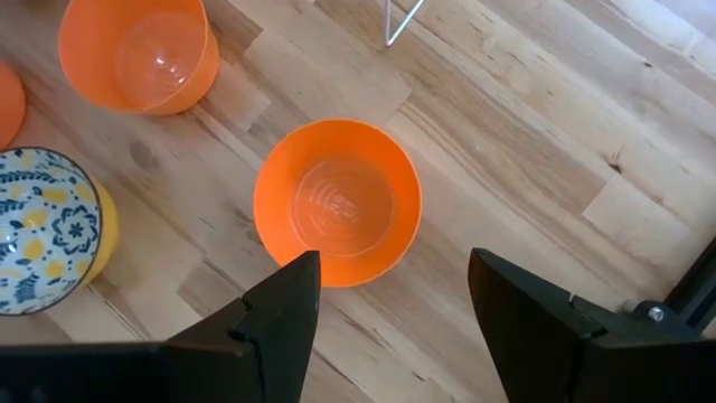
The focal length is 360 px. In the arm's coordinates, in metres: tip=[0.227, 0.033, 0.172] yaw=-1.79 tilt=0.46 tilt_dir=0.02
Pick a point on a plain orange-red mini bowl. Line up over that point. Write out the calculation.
Plain orange-red mini bowl: at (337, 195)
Going straight down, the gripper lands at: (405, 247)
Error right in the image ~ -0.056 m
Error up in the image ~ 0.041 m
Image right, in the arm's axes = (cos(yaw), sin(yaw)) = (cos(-1.79), sin(-1.79)) = (-0.217, -0.976)
Image up, in the arm's axes = (-sin(yaw), cos(yaw)) = (0.976, -0.217)
Move = error right * image right + error up * image up = -0.056 * (-0.217, -0.976) + 0.041 * (0.976, -0.217) = (0.052, 0.046) m
New position = tip + move = (0.227, 0.033) + (0.052, 0.046) = (0.279, 0.079) m
Length of the move = sqrt(0.052**2 + 0.046**2) = 0.069 m
Lined up before the move (within 0.02 m)? 0.069 >= 0.02, so no
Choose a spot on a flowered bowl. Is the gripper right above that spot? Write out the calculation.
Flowered bowl: at (58, 213)
Going straight down, the gripper lands at: (405, 247)
Error right in the image ~ -0.294 m
Error up in the image ~ 0.025 m
Image right, in the arm's axes = (cos(yaw), sin(yaw)) = (cos(-1.79), sin(-1.79)) = (-0.217, -0.976)
Image up, in the arm's axes = (-sin(yaw), cos(yaw)) = (0.976, -0.217)
Move = error right * image right + error up * image up = -0.294 * (-0.217, -0.976) + 0.025 * (0.976, -0.217) = (0.088, 0.282) m
New position = tip + move = (0.227, 0.033) + (0.088, 0.282) = (0.315, 0.315) m
Length of the move = sqrt(0.088**2 + 0.282**2) = 0.295 m
Lined up (within 0.02 m)? 0.295 >= 0.02, so no
